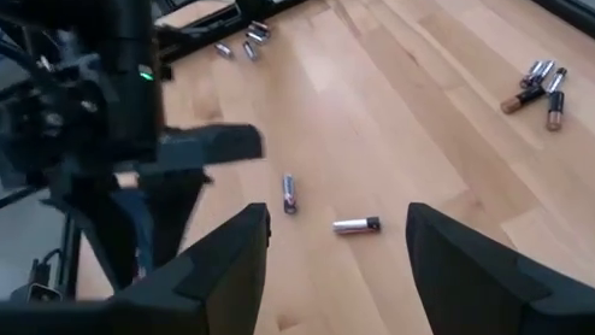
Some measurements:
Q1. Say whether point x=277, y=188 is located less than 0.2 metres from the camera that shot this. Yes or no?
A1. no

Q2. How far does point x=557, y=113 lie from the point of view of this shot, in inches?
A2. 16.3 inches or so.

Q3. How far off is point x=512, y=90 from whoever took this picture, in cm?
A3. The camera is 46.3 centimetres from point x=512, y=90.

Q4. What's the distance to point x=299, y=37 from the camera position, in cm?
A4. About 66.3 centimetres.

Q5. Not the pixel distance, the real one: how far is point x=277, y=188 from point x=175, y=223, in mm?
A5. They're about 244 millimetres apart.

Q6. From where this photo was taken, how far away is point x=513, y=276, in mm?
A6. Approximately 66 millimetres.

